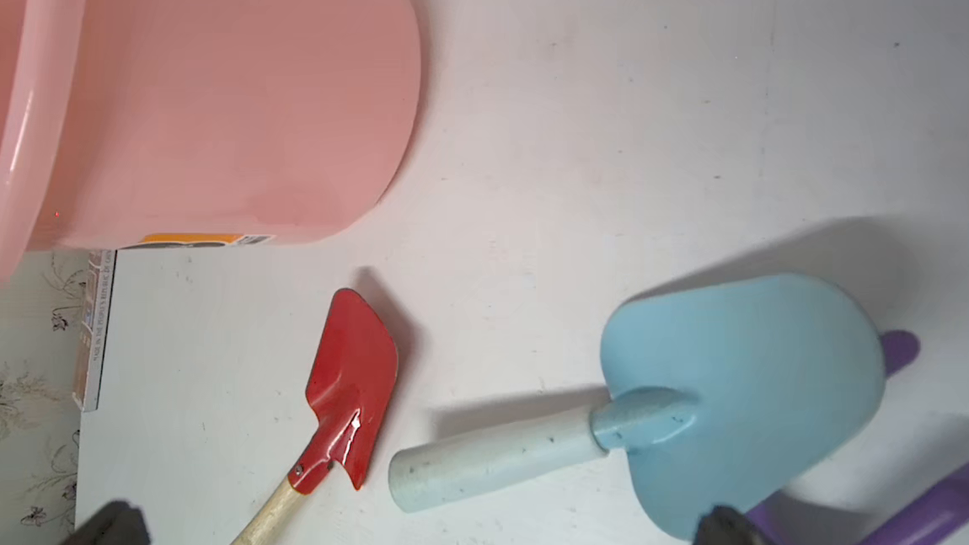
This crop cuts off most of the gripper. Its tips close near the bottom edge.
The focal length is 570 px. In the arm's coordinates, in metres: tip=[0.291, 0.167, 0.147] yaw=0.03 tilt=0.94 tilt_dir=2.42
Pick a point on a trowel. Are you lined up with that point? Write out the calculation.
Trowel: at (746, 367)
Where the gripper would land if it went straight down: (700, 413)
Gap right in the image: about 0.017 m
Gap up in the image: about 0.017 m
Image right, in the arm's axes = (cos(yaw), sin(yaw)) = (cos(0.03), sin(0.03)) = (1.000, 0.030)
Image up, in the arm's axes = (-sin(yaw), cos(yaw)) = (-0.030, 1.000)
Move = gap right * image right + gap up * image up = 0.017 * (1.000, 0.030) + 0.017 * (-0.030, 1.000) = (0.016, 0.018) m
Goal = tip + move = (0.291, 0.167) + (0.016, 0.018) = (0.307, 0.185) m
Distance to move = sqrt(0.016^2 + 0.018^2) = 0.024 m
Lined up (within 0.02 m)? 0.024 >= 0.02, so no
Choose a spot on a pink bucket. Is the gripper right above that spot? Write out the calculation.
Pink bucket: at (184, 72)
Where the gripper would land if it went straight down: (700, 413)
Gap right in the image: about -0.125 m
Gap up in the image: about 0.109 m
Image right, in the arm's axes = (cos(yaw), sin(yaw)) = (cos(0.03), sin(0.03)) = (1.000, 0.030)
Image up, in the arm's axes = (-sin(yaw), cos(yaw)) = (-0.030, 1.000)
Move = gap right * image right + gap up * image up = -0.125 * (1.000, 0.030) + 0.109 * (-0.030, 1.000) = (-0.128, 0.105) m
Goal = tip + move = (0.291, 0.167) + (-0.128, 0.105) = (0.163, 0.272) m
Distance to move = sqrt((-0.128)^2 + 0.105^2) = 0.166 m
Lined up (within 0.02 m)? 0.166 >= 0.02, so no
